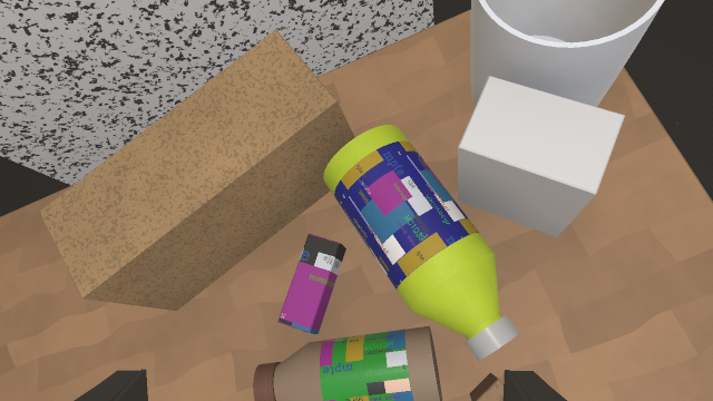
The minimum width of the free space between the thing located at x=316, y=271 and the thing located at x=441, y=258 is 1.6 centimetres.
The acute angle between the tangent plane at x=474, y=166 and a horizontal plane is 90°.
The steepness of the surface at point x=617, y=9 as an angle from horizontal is 89°.
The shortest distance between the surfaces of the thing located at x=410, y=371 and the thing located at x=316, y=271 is 0.6 centimetres.
